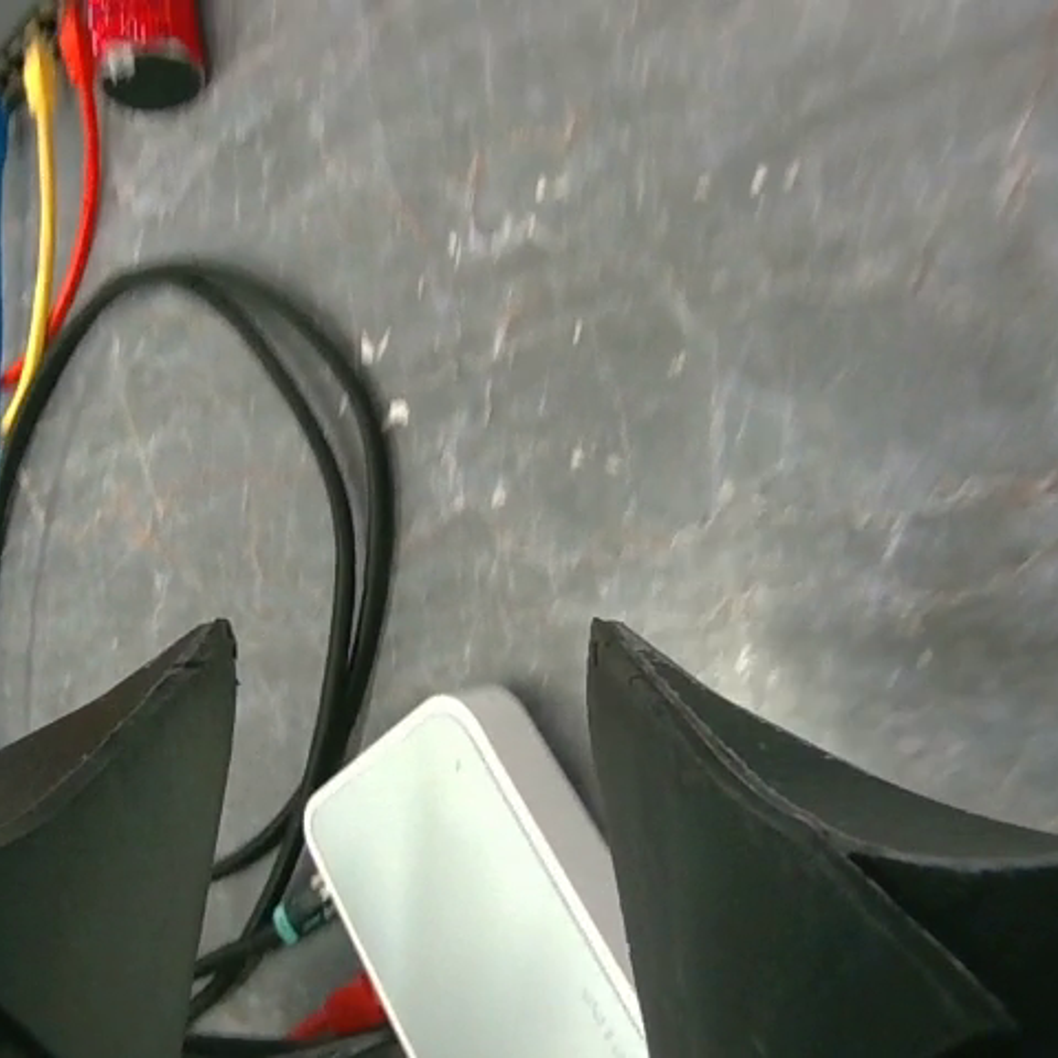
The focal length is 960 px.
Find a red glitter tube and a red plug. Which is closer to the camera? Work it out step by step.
Red glitter tube: at (166, 82), depth ≈ 34.6 cm
Red plug: at (349, 1015), depth ≈ 26.5 cm
Compare the depths: 26.5 < 34.6
Answer: red plug
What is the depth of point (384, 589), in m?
0.28
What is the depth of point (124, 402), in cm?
38.4
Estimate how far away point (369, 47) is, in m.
0.30
